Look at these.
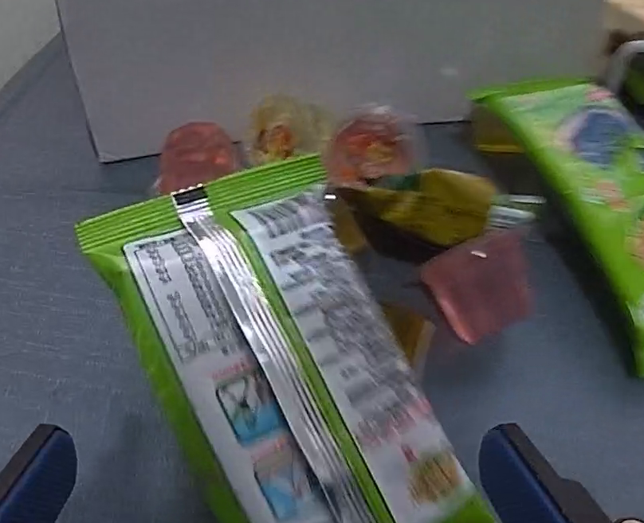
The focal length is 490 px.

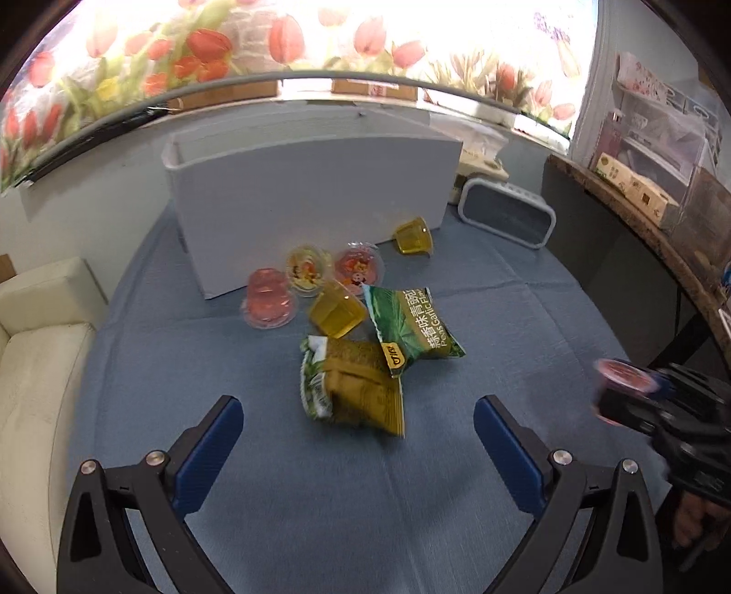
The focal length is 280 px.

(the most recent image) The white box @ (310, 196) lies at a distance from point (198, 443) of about nineteen centimetres.
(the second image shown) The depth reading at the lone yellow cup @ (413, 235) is twenty-seven centimetres.
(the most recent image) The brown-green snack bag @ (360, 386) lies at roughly sixteen centimetres from the camera.
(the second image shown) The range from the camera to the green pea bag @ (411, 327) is nineteen centimetres.
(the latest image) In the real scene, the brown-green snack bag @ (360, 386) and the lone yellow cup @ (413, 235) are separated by eighteen centimetres, point to point.
